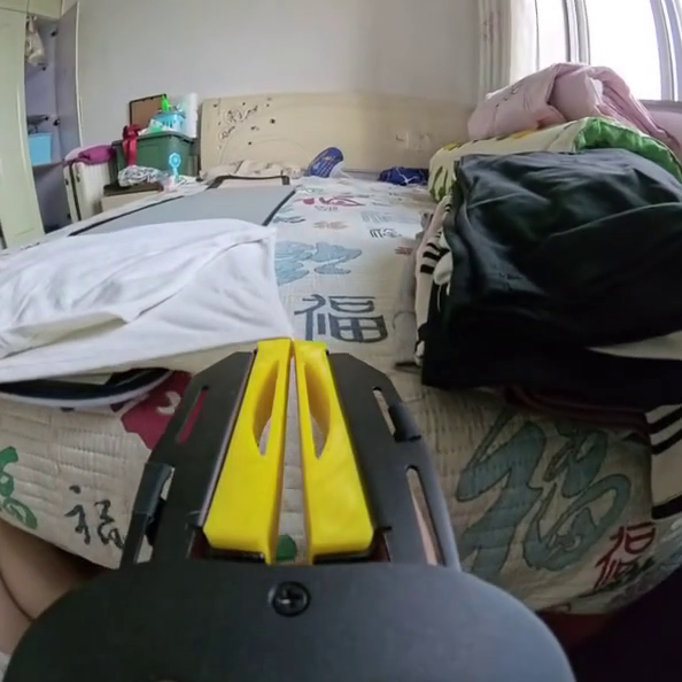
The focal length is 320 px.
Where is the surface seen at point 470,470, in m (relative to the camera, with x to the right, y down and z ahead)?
(0.111, 0.106, 0.249)

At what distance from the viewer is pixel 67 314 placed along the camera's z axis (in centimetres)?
27.0

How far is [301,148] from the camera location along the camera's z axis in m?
2.846

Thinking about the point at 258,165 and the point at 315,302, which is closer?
the point at 315,302

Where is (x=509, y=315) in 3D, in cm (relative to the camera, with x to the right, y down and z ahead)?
(12.5, -1.9, 22.4)

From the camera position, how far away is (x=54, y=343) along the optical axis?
0.832 feet

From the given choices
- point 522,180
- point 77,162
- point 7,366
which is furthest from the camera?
point 77,162

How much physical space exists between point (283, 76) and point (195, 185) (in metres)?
1.530

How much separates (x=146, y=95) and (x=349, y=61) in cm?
217.5

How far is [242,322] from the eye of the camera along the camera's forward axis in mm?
343

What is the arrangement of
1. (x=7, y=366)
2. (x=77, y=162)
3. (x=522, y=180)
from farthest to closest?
1. (x=77, y=162)
2. (x=522, y=180)
3. (x=7, y=366)

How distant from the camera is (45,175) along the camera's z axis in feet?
8.160

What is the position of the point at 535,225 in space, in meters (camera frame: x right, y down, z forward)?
(0.182, -0.105, 0.263)

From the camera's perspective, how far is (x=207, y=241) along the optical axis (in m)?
0.487

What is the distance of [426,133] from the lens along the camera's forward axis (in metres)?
2.837

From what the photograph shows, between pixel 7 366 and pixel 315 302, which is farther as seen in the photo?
pixel 315 302

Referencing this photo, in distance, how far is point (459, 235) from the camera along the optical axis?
0.949 ft

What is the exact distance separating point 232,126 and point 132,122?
1.190m

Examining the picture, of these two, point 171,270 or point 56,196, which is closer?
point 171,270

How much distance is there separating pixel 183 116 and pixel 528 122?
3.087 meters

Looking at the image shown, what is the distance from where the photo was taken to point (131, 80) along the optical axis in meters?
2.367

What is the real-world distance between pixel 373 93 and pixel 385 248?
3.013 meters

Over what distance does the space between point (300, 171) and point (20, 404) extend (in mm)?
2940
